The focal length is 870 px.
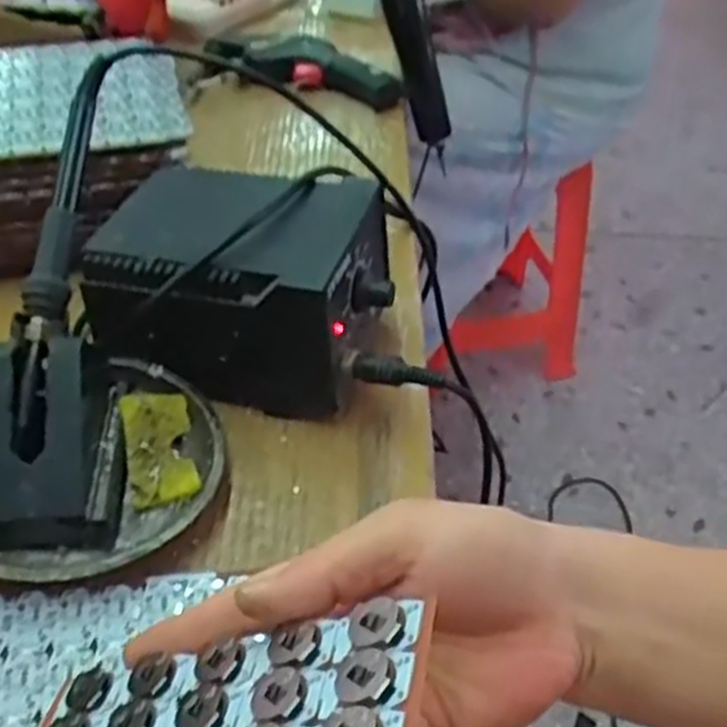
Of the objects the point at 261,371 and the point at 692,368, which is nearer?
the point at 261,371

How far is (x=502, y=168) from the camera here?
1.29 meters

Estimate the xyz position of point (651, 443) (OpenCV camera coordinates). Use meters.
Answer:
(0.535, 0.148, 1.608)

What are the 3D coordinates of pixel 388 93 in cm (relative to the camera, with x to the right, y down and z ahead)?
(2.2, -23.7, 76.9)

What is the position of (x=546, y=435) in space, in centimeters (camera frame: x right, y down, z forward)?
(33.4, 13.1, 158.1)

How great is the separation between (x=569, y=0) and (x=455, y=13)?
143 millimetres

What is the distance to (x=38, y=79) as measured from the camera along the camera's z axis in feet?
1.89

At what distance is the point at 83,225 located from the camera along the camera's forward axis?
53.4 centimetres

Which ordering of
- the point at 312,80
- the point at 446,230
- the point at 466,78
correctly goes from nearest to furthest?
the point at 312,80, the point at 466,78, the point at 446,230

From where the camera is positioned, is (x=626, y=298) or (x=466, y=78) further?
(x=626, y=298)

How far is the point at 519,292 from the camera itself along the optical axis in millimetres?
1913

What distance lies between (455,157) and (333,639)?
1.09m

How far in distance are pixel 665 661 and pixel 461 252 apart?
3.592 ft

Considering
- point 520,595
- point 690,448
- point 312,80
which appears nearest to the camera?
point 520,595

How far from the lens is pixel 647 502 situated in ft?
4.90

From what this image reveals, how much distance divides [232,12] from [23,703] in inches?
28.72

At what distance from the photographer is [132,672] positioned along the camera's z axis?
296 millimetres

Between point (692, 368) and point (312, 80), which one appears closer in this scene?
point (312, 80)

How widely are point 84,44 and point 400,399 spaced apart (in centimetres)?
35.2

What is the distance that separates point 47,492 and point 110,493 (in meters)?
0.04

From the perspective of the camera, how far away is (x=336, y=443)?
0.47m

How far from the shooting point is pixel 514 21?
1128 mm

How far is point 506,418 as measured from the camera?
1588mm
